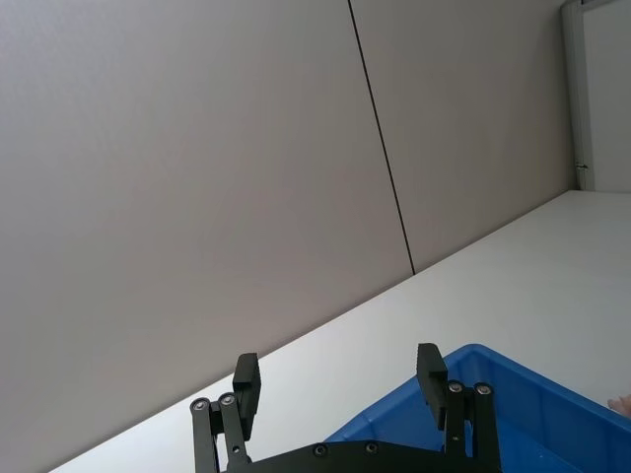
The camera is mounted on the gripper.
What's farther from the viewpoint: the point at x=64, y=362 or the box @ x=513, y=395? Probably the point at x=64, y=362.
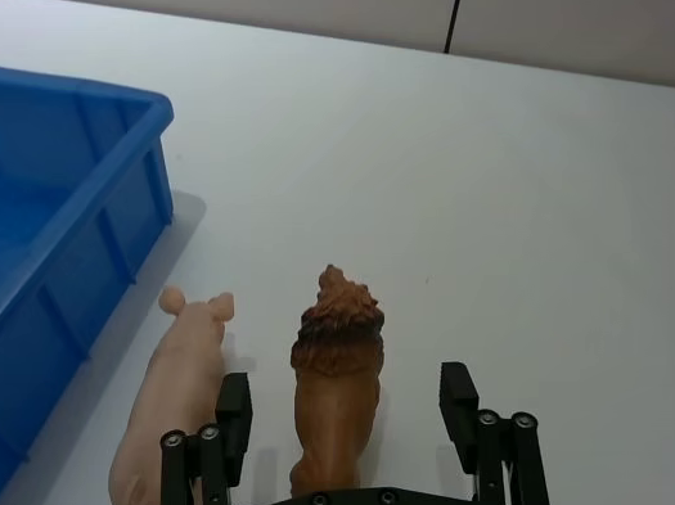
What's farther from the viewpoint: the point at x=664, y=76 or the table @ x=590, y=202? Probably the point at x=664, y=76.
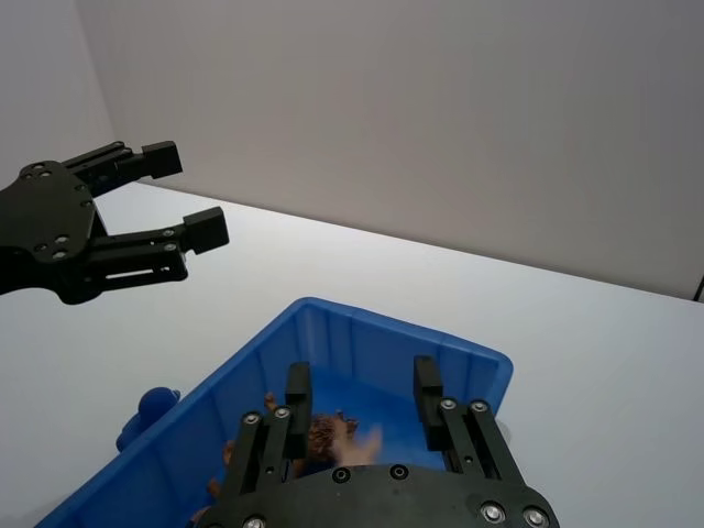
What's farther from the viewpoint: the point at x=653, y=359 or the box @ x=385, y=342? Probably the point at x=653, y=359.
